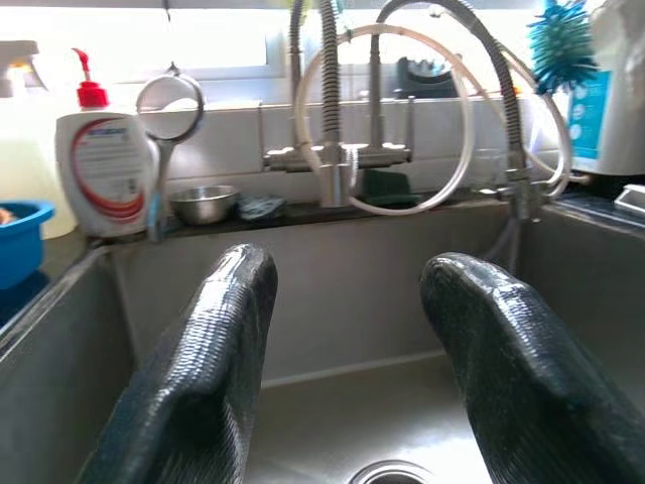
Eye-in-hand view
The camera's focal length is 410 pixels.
* **depth to the surface at (159, 266):** 45 cm
* **depth to the surface at (562, 183):** 43 cm
* **depth to the surface at (315, 411):** 49 cm
